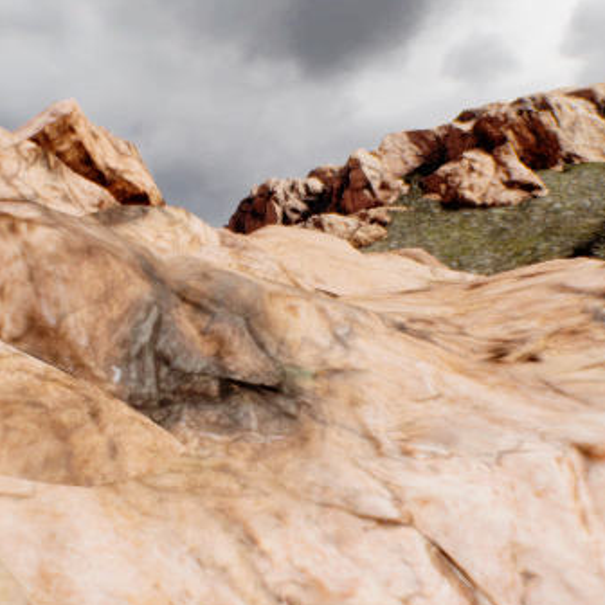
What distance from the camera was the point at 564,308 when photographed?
15657 millimetres

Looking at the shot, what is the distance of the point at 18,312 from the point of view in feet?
29.1

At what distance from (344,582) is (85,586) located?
116 inches

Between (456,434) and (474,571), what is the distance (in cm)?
280

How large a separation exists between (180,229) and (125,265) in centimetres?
596

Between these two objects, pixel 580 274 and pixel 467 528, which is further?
pixel 580 274

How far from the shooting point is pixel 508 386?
12.1 metres

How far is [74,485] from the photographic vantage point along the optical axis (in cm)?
721

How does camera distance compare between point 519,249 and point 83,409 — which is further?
point 519,249

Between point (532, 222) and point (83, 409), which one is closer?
point (83, 409)

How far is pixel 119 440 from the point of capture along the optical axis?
7.87 metres

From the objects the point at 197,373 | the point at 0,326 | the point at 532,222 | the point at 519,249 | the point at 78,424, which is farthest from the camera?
the point at 532,222

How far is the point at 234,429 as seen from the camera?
8.92 metres

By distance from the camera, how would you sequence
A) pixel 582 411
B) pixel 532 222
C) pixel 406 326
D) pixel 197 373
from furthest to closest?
pixel 532 222 > pixel 406 326 > pixel 582 411 > pixel 197 373

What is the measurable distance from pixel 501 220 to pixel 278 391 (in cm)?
7322

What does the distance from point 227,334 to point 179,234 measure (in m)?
5.64

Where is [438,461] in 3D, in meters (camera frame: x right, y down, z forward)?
(2.01, 2.49, 9.25)

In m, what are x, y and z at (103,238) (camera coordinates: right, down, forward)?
(-3.80, -1.20, 10.53)

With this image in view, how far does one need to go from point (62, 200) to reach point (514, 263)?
5468cm

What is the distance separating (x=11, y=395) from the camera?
745cm

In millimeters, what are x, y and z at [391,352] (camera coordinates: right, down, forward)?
(1823, 1120, 13026)

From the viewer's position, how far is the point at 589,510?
345 inches

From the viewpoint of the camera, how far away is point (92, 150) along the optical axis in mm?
25578
